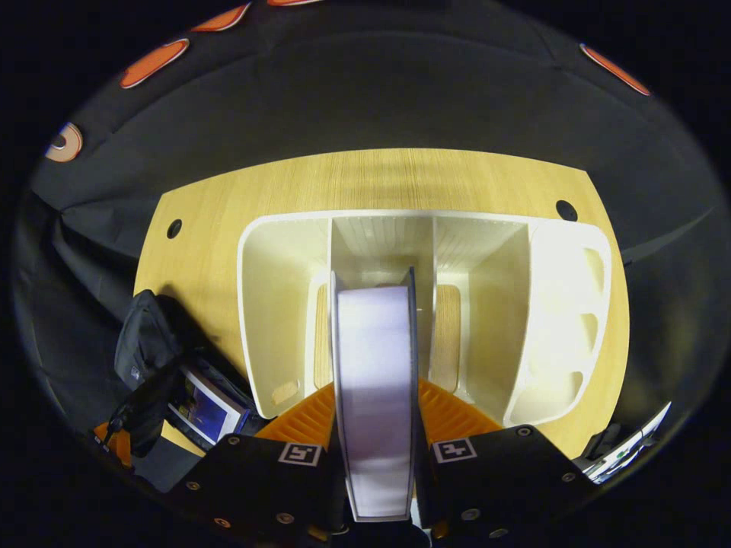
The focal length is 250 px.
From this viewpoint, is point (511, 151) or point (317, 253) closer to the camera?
point (317, 253)

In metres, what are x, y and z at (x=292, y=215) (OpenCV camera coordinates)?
(-0.057, -0.051, 0.179)

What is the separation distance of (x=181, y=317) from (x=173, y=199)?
1.263ft

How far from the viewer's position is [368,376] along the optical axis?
0.358 feet

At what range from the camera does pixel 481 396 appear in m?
0.229

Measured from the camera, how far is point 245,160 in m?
0.399

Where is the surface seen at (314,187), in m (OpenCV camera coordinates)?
(-0.091, -0.174, 0.403)

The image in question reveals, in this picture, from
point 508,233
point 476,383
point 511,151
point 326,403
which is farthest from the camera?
point 511,151

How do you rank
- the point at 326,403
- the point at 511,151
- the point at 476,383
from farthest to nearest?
the point at 511,151 → the point at 476,383 → the point at 326,403

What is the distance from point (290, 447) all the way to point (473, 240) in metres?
0.218

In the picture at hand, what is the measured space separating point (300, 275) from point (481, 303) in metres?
0.229

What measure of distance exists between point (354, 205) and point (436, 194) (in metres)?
0.136

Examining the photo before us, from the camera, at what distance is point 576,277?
0.157 metres

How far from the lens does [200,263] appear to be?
39.9cm

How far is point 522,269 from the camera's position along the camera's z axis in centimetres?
17.8

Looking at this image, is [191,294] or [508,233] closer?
[508,233]

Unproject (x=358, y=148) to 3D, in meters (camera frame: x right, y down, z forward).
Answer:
(-0.014, -0.264, 0.396)

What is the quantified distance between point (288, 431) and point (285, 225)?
6.46 inches

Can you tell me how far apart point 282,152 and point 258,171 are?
7.7cm

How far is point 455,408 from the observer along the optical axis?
0.097 m

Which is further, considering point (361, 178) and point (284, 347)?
point (361, 178)

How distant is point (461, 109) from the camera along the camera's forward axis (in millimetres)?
246

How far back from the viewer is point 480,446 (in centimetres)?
5.8
